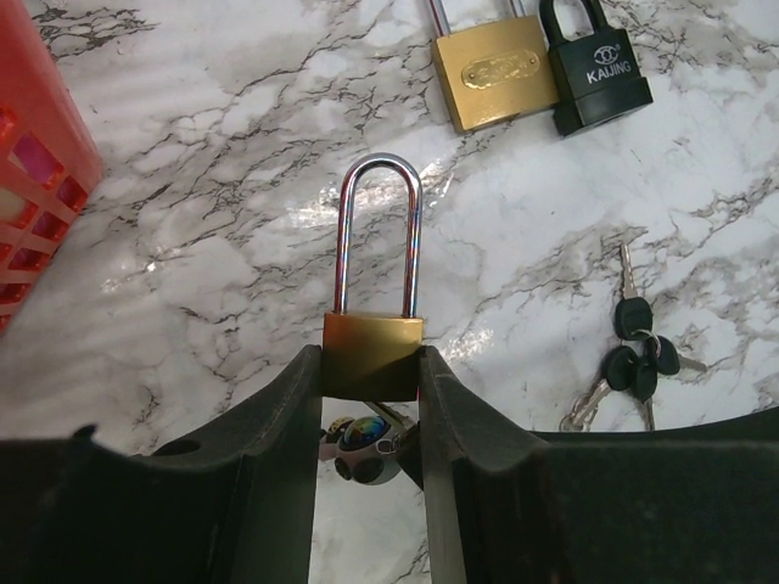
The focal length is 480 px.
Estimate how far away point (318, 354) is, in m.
0.137
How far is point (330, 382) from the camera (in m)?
0.142
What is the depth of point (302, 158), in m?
0.245
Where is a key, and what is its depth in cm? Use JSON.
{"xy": [634, 316], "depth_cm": 30.8}
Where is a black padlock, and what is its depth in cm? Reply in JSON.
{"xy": [601, 85], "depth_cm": 26.8}
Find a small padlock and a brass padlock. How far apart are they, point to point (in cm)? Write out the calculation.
Small padlock: at (493, 69), depth ≈ 25.9 cm
Brass padlock: at (369, 347), depth ≈ 14.0 cm
Offset in the image plane ≈ 15.2 cm
Depth offset = 25.9 - 14.0 = 11.9 cm
Total distance = √(offset in the image plane² + depth offset²) = √(15.2² + 11.9²) = 19.3 cm
